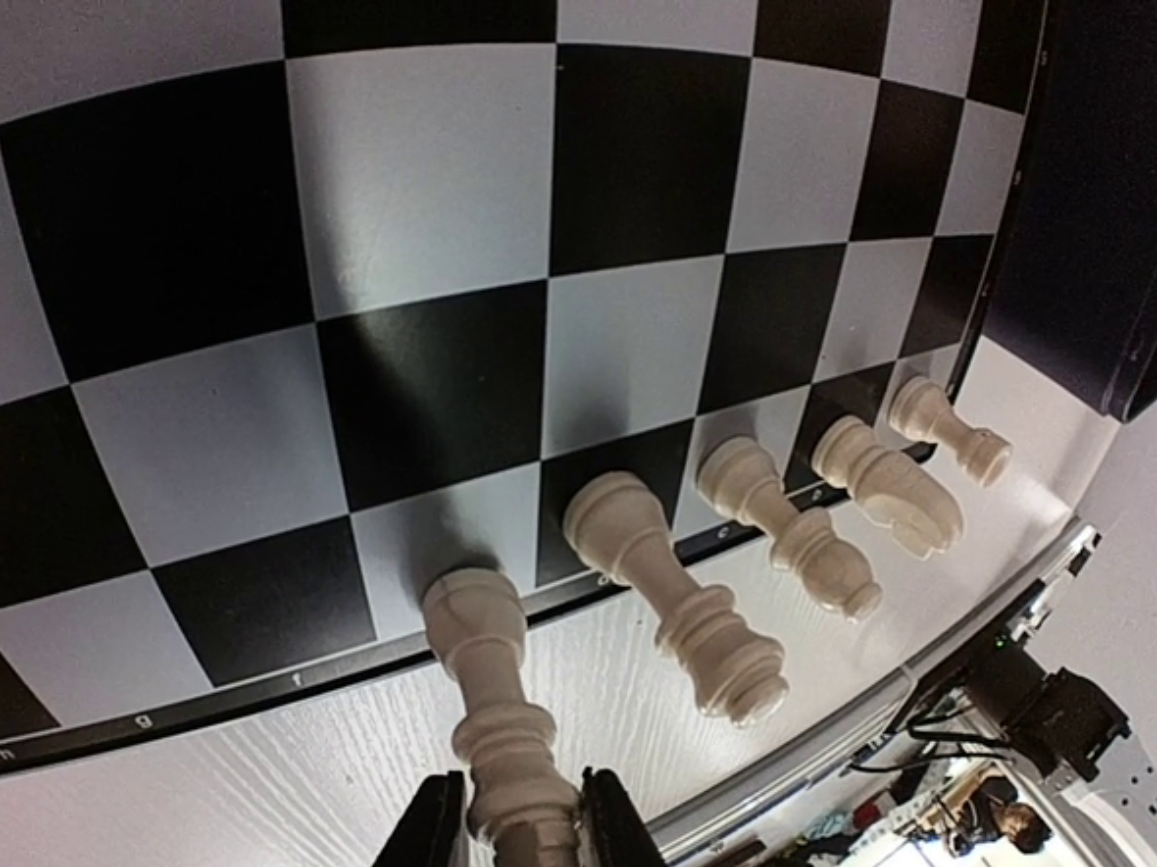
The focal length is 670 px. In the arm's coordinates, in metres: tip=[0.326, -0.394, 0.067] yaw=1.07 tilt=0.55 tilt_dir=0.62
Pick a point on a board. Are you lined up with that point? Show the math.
Board: pixel (297, 295)
Spot straight below the gripper: (418, 630)
Error right in the image: about -0.008 m
Error up in the image: about 0.069 m
Image right, in the arm's axes = (cos(yaw), sin(yaw)) = (cos(1.07), sin(1.07)) = (0.480, 0.877)
Image up, in the arm's axes = (-sin(yaw), cos(yaw)) = (-0.877, 0.480)
Move = error right * image right + error up * image up = -0.008 * (0.480, 0.877) + 0.069 * (-0.877, 0.480) = (-0.064, 0.026) m
Target = tip + move = (0.326, -0.394) + (-0.064, 0.026) = (0.262, -0.368) m
Length of the move = sqrt((-0.064)^2 + 0.026^2) = 0.069 m
Lined up (within 0.02 m)? 0.069 >= 0.02, so no
